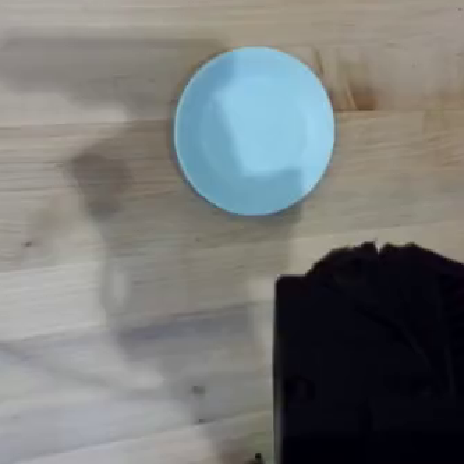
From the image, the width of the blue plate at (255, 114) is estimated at 11 centimeters.
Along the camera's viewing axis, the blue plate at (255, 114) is 35 centimeters out.
